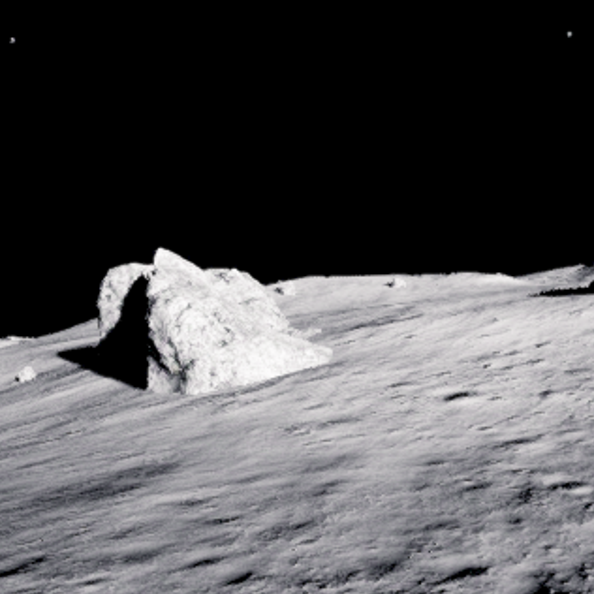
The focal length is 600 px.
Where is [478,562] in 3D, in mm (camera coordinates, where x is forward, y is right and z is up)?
(8917, 2664, -3876)

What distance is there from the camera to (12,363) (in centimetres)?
6049

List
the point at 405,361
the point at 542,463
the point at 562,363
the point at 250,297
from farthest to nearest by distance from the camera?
the point at 250,297 → the point at 405,361 → the point at 562,363 → the point at 542,463

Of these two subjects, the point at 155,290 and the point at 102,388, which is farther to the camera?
the point at 102,388

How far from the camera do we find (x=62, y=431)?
2525 cm

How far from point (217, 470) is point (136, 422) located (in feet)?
31.4

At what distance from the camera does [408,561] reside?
30.2ft

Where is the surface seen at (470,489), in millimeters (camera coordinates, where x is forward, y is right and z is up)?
(12364, 3566, -3925)

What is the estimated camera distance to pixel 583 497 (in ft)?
37.2

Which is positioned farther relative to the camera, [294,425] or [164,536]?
[294,425]

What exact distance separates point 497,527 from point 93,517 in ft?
26.6

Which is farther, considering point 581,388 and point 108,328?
point 108,328

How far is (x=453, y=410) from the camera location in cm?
1952

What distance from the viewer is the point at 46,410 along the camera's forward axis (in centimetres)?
3235

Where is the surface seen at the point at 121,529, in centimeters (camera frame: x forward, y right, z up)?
(1208, -335, -446)

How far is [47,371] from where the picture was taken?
1921 inches

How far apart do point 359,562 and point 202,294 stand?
22817 mm

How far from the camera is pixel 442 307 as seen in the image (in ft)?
137

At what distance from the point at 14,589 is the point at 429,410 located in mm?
13363

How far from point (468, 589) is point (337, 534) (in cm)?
298

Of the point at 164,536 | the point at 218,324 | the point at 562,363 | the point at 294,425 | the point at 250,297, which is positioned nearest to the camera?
the point at 164,536

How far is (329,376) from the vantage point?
1063 inches

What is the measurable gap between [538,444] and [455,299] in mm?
31046
